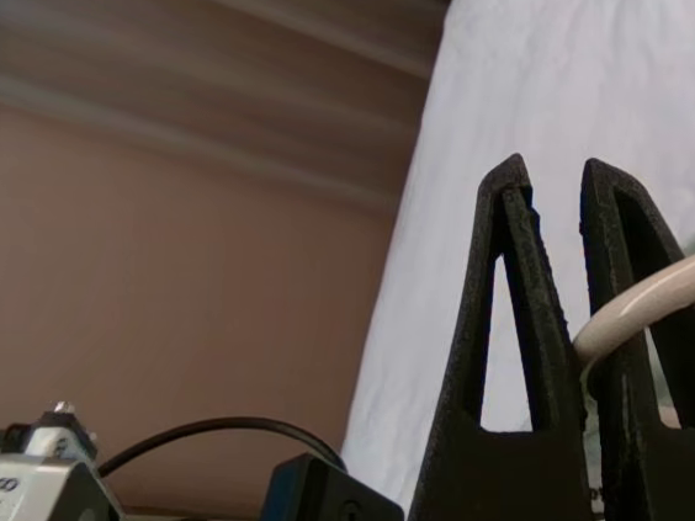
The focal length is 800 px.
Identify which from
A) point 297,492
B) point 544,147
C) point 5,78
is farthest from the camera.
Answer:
point 5,78

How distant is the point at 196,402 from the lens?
5.028 feet

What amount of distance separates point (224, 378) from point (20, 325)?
34.4cm

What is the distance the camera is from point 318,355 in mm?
1591

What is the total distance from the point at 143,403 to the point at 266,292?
28.1 centimetres

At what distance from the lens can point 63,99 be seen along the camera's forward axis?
54.07 inches

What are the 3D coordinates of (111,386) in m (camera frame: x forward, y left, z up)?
(1.481, 0.393, -0.213)

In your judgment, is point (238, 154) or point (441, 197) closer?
point (441, 197)

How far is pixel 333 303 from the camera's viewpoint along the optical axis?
1.584 metres

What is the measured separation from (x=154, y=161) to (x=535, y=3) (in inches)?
32.30

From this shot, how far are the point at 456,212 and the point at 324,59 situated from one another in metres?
0.675

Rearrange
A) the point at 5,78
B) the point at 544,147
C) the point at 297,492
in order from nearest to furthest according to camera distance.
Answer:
the point at 297,492 < the point at 544,147 < the point at 5,78

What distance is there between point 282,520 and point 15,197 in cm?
123.8

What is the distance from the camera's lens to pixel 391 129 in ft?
5.070

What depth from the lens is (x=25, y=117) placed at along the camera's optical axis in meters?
1.378

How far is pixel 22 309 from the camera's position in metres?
1.424

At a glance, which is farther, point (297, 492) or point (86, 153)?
point (86, 153)

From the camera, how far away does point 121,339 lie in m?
1.478

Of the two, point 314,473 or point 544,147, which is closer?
point 314,473

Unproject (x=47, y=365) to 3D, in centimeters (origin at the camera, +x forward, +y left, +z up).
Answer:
(144.5, 48.4, -17.0)

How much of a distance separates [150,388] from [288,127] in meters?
0.523

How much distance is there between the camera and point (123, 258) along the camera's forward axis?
4.788 ft

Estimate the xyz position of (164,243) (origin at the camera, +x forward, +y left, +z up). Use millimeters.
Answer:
(1474, 309, 33)
